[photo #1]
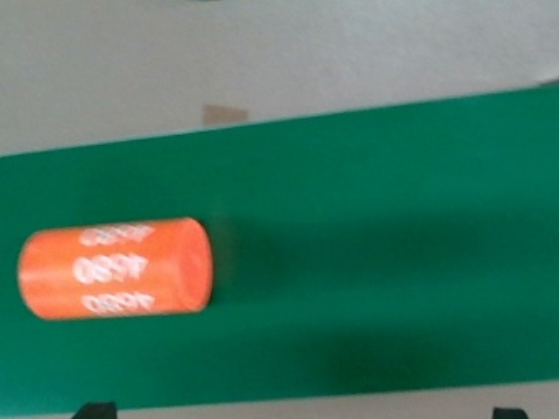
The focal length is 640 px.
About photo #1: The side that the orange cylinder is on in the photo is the left.
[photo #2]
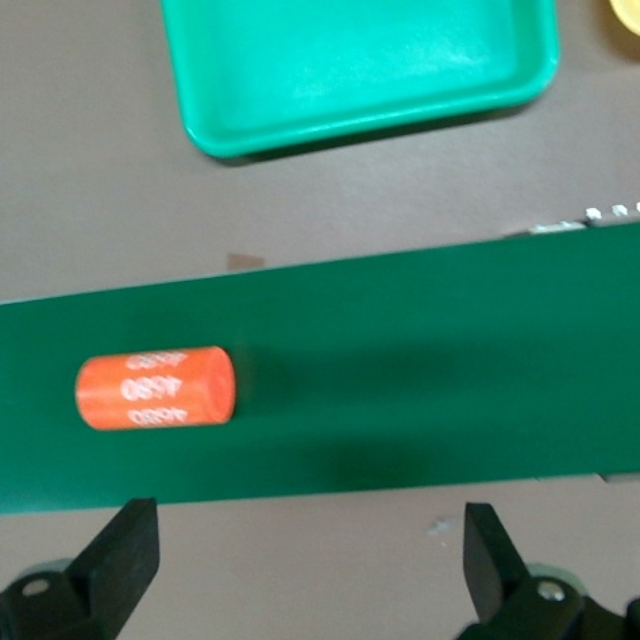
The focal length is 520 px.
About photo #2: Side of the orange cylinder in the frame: left.
